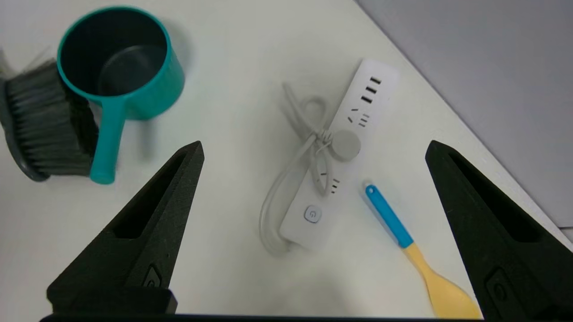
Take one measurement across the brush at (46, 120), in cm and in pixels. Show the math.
Actual size ≈ 12.2 cm
Edge pixels: (29, 70), (65, 175)
Size in pixels = √((65 − 29)² + (175 − 70)²) = 111 px
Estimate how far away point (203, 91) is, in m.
0.36
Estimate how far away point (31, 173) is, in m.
0.29
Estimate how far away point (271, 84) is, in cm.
37.1
